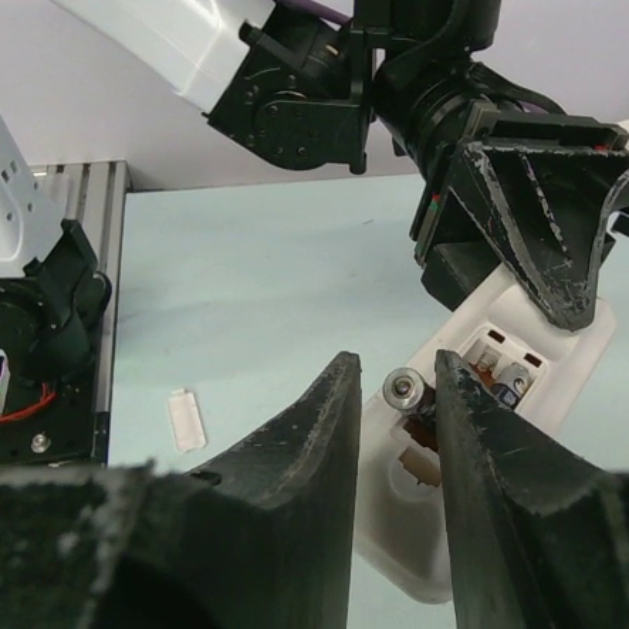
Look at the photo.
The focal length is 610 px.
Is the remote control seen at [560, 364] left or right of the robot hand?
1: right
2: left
1
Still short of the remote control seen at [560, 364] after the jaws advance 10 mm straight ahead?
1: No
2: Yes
2
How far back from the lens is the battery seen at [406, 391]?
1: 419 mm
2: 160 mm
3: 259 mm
2
